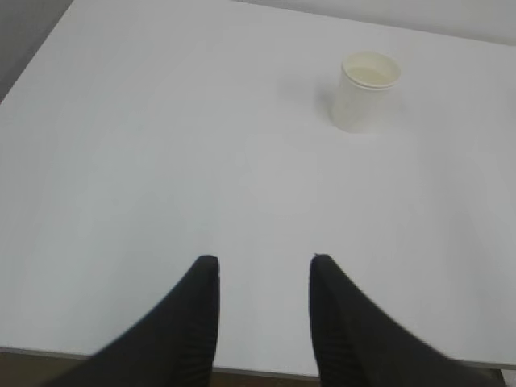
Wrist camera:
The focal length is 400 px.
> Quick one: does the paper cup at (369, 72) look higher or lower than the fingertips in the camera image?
The paper cup at (369, 72) is higher in the camera image.
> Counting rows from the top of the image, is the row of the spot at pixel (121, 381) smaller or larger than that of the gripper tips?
The row number is larger for the spot at pixel (121, 381).
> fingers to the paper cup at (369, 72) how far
438 mm in a straight line.
